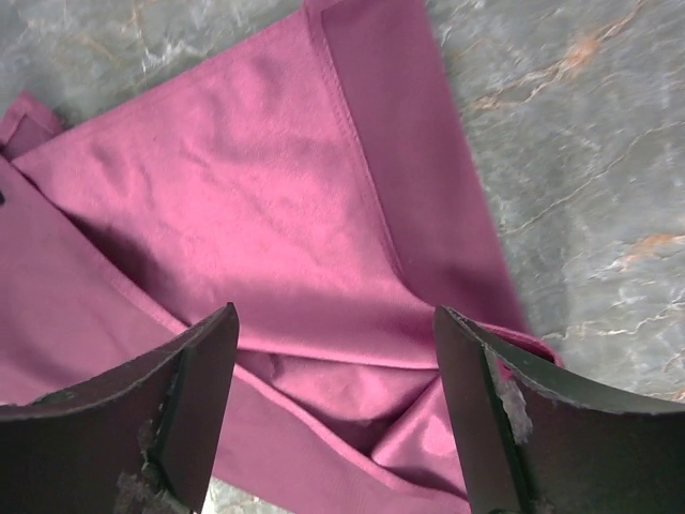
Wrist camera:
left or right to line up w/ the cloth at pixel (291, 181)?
Left
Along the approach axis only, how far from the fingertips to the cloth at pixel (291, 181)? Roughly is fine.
10 cm
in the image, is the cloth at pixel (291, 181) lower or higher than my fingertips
Higher
